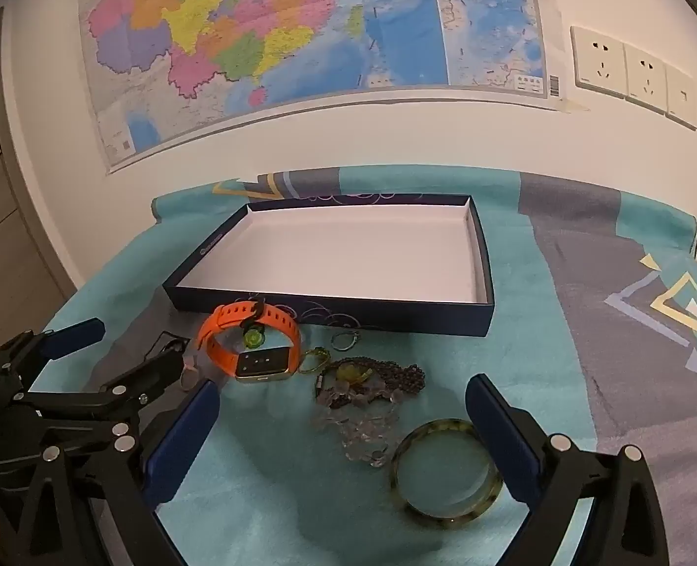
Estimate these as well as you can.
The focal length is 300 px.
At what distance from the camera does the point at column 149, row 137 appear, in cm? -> Estimated at 47.7 centimeters.
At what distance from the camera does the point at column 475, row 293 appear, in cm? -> Estimated at 23.9 centimeters.
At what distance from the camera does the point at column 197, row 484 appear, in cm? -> Estimated at 13.8 centimeters.
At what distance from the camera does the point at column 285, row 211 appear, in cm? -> Estimated at 39.1 centimeters.
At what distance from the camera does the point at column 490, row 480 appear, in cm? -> Estimated at 12.2 centimeters.
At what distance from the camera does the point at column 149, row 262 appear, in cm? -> Estimated at 38.4 centimeters.
